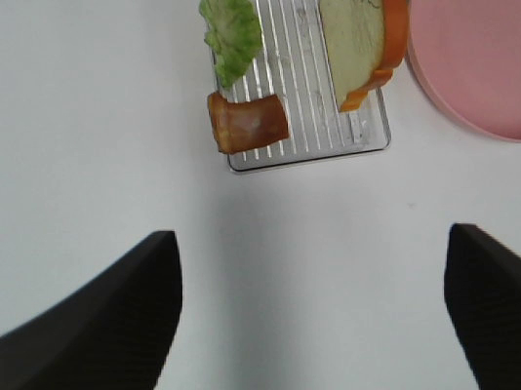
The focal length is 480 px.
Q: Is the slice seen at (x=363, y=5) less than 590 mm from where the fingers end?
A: Yes.
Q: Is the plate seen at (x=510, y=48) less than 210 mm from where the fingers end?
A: No.
